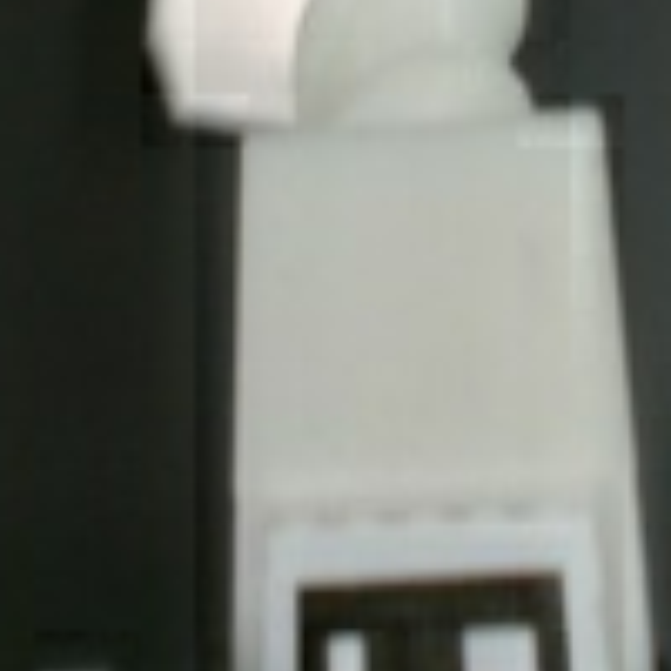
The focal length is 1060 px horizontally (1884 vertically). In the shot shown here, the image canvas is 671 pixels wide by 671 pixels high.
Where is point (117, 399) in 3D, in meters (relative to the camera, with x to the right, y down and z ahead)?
(-0.035, 0.006, 0.172)

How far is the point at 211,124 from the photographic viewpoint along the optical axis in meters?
0.173

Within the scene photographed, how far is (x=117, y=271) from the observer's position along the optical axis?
0.173 metres

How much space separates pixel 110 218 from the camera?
17.3cm

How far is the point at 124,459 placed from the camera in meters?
0.171

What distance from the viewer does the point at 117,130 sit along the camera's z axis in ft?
0.572

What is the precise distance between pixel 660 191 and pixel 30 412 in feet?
0.350

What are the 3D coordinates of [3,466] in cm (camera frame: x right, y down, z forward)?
(-5.2, 1.1, 17.0)

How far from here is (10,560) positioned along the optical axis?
0.555ft

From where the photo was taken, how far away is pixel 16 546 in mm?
169

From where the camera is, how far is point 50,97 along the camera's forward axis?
0.573ft

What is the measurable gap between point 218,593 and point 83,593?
21mm
